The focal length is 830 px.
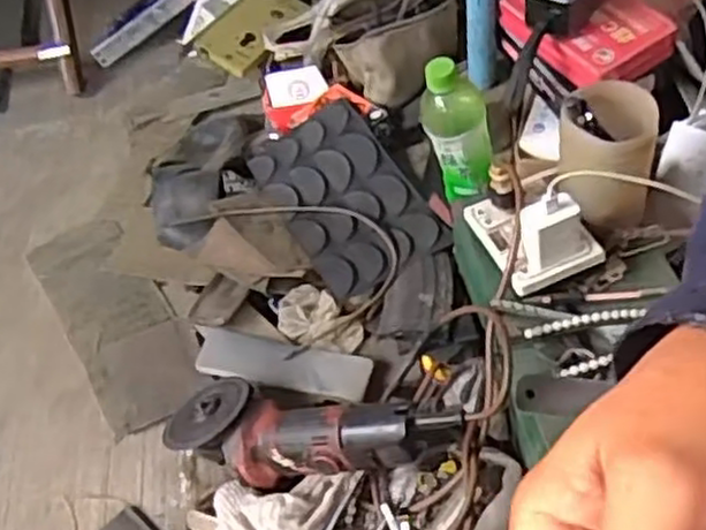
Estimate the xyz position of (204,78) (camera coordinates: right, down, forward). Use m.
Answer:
(-0.209, -0.262, 1.170)

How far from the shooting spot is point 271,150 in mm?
999

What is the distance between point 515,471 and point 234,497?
0.25 meters

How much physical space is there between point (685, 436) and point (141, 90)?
105.4cm

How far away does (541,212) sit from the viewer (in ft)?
2.23

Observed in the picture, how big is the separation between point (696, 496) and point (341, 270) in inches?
26.29

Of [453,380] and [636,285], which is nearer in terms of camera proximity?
[636,285]

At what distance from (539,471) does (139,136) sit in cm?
96.2

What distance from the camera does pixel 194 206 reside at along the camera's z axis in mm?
968

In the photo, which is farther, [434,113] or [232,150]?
[232,150]

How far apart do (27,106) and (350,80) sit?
1.486 ft

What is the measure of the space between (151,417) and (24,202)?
0.39 metres

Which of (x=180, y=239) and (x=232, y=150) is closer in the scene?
(x=180, y=239)

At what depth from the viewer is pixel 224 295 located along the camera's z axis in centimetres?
91.9

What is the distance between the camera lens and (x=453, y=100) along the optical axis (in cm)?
84.1

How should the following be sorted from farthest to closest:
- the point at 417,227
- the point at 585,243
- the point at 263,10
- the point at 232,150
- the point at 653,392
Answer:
the point at 263,10 > the point at 232,150 > the point at 417,227 > the point at 585,243 > the point at 653,392

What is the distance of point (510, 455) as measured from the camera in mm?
747

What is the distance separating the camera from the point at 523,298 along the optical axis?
2.335ft

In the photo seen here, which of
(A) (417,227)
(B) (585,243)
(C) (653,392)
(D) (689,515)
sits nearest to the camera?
(D) (689,515)

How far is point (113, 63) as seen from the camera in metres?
1.22

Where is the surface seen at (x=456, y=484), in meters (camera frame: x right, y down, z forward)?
(0.090, 0.190, 0.715)

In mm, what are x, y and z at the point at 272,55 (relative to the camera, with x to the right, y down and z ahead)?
(-106, -276, 1094)

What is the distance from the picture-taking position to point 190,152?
107.1cm
